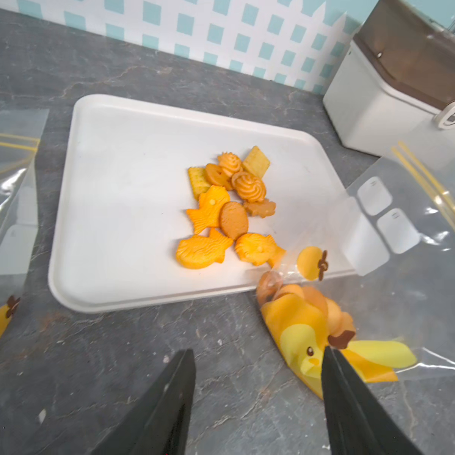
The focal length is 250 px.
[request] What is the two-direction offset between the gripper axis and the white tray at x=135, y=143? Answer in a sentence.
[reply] The gripper should go 15.2cm left and 2.5cm up.
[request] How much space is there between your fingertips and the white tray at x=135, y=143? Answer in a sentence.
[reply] That's about 30.7cm.
